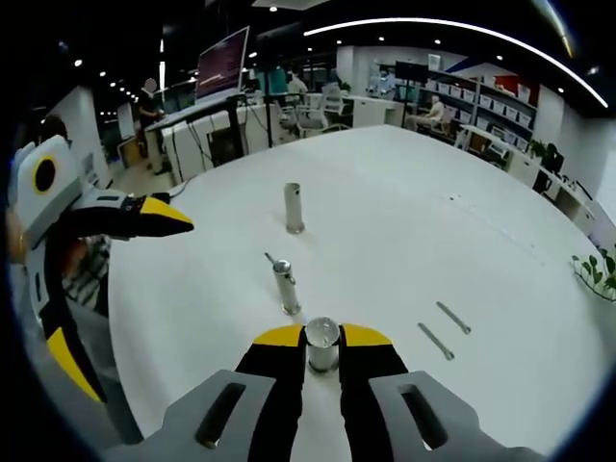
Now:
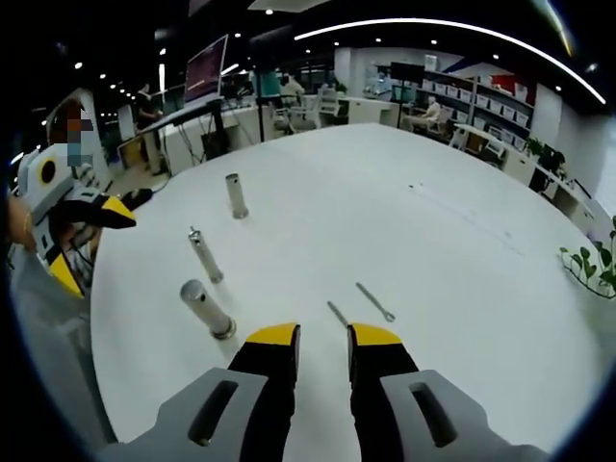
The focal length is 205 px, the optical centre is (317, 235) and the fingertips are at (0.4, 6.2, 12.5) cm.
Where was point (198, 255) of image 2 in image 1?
[280, 288]
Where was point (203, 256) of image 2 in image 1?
[285, 289]
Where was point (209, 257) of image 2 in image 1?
[291, 291]
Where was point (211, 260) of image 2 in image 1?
[292, 293]
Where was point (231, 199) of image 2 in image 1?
[287, 212]
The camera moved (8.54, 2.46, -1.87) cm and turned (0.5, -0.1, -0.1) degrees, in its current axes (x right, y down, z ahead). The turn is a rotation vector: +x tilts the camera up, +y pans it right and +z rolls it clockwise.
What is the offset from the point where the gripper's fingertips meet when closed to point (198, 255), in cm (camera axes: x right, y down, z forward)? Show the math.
Same point in image 1: (280, 288)
Lens distortion: too large to triangulate
Estimated depth ≈ 17.2 cm
Right of the camera ≈ -11.4 cm
Down from the camera ≈ 1.9 cm
Offset = (right, down, depth) - fingertips = (-11.4, 1.9, 17.2) - (0.4, 6.2, 12.5) = (-11.8, -4.3, 4.7) cm
Between the fingers? no
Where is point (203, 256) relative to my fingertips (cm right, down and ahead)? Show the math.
Same point in image 1: (285, 289)
Lens distortion: too large to triangulate
Estimated depth ≈ 17.4 cm
Right of the camera ≈ -10.9 cm
Down from the camera ≈ 2.0 cm
Offset = (right, down, depth) - fingertips = (-10.9, 2.0, 17.4) - (0.4, 6.2, 12.5) = (-11.3, -4.2, 4.9) cm
Between the fingers? no
